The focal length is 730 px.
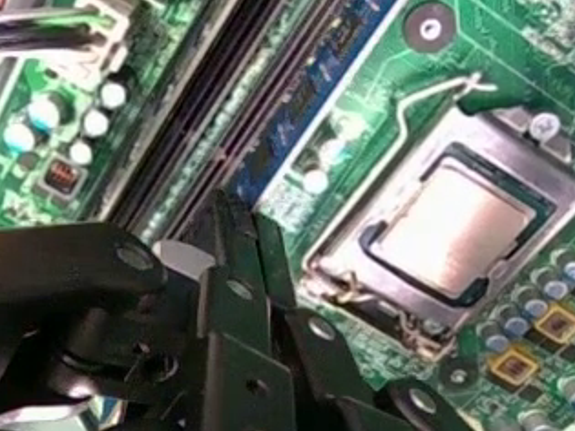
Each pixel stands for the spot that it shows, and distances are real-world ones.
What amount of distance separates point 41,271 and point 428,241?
126 millimetres

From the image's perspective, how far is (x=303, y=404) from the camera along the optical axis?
112mm

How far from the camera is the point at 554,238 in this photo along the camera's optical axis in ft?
0.675

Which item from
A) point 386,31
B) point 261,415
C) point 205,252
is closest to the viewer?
point 261,415

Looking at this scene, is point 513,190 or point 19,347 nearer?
point 19,347

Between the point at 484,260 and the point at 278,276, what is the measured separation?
0.260 feet

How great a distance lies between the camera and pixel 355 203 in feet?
0.653

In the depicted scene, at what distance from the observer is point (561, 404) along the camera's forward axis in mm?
236

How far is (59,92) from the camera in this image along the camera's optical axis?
0.183 metres

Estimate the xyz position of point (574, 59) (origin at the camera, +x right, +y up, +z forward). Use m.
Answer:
(0.067, 0.037, 0.188)

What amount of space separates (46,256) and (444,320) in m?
0.140

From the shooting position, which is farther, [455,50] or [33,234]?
[455,50]

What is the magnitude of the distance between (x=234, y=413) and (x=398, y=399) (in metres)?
0.044

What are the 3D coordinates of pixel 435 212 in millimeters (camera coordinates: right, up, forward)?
(38, 0, 198)

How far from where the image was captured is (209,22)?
0.174 meters

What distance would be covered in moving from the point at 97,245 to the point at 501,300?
135 millimetres

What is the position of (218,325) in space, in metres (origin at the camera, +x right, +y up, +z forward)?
(-0.011, -0.017, 0.110)

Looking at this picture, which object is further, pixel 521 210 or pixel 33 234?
pixel 521 210

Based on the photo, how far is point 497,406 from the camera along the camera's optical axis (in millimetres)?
235

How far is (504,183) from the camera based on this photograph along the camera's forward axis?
7.70 inches

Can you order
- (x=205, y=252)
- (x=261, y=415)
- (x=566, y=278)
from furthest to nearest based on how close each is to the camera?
(x=566, y=278) > (x=205, y=252) > (x=261, y=415)

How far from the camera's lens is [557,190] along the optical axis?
0.197m

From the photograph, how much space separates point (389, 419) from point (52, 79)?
0.125 meters
